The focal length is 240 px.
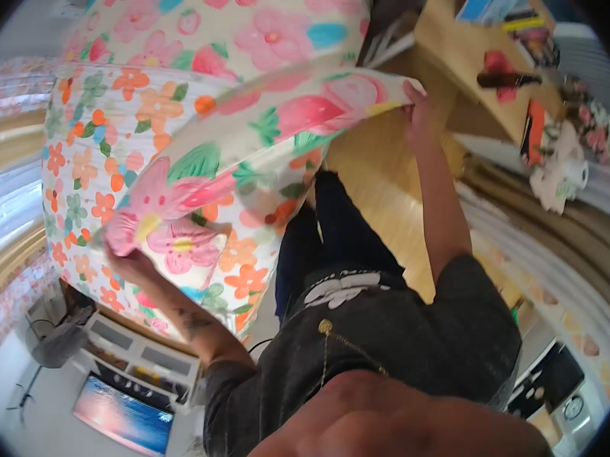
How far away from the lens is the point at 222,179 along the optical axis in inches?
12.91

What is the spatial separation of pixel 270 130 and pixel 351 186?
1.032 metres

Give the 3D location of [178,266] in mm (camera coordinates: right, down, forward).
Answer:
(-438, 131, 720)

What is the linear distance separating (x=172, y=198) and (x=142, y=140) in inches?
23.72

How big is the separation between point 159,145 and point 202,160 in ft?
1.754

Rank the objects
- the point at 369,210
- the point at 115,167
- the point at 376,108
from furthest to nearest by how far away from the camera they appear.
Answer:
the point at 369,210, the point at 115,167, the point at 376,108

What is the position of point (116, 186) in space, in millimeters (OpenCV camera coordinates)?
(-760, -177, 709)

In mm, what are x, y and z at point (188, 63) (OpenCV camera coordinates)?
(-384, -561, 569)

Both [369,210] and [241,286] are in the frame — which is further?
[369,210]

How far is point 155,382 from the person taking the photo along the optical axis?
4.443 ft

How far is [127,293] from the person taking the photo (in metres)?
0.844

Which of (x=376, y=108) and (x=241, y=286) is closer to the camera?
(x=376, y=108)

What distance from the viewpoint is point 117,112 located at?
58.9 centimetres

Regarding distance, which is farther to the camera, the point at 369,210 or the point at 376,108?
the point at 369,210

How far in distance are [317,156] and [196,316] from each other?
0.611 metres

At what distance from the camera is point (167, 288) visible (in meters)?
0.368

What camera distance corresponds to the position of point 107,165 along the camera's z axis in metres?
0.675

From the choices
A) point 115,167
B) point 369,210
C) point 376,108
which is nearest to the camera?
point 376,108

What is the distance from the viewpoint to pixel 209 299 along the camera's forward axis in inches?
35.80

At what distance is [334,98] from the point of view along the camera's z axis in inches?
12.52

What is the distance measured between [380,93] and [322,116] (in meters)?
0.104

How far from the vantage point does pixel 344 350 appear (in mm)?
197

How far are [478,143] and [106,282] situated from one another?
2215 millimetres
